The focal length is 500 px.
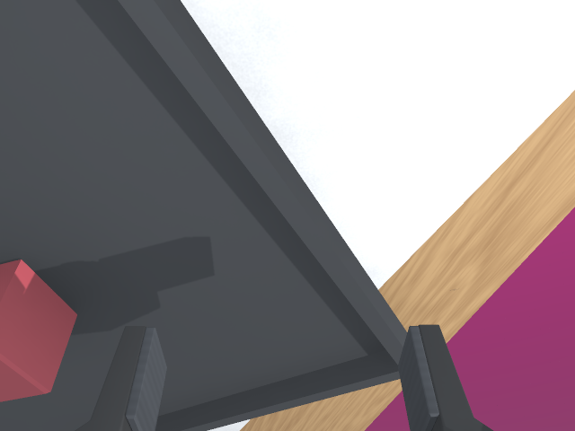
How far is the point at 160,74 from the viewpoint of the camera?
5.25 inches

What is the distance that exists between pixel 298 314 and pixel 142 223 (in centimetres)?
7.6

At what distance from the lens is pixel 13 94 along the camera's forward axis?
0.448 ft

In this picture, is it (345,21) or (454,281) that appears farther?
(454,281)

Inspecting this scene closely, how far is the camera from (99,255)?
0.595 feet

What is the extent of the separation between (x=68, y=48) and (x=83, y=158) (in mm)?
35

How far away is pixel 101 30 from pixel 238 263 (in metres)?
0.092

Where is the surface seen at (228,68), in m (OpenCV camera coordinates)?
(-0.016, -0.040, 0.136)

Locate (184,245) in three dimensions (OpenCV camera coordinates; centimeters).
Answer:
(-3.6, 1.1, 17.8)

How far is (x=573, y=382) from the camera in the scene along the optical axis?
74.23 inches

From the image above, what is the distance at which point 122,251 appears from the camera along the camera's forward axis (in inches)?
7.09

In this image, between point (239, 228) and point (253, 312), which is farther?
point (253, 312)

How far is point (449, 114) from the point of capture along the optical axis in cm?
14.7

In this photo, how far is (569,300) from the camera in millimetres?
1534

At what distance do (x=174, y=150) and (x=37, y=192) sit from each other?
4.9 cm

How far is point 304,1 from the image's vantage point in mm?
124

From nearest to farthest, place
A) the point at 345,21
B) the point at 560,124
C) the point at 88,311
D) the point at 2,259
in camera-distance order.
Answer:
1. the point at 345,21
2. the point at 560,124
3. the point at 2,259
4. the point at 88,311

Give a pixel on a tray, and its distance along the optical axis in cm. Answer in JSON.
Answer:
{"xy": [171, 223], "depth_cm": 17.1}
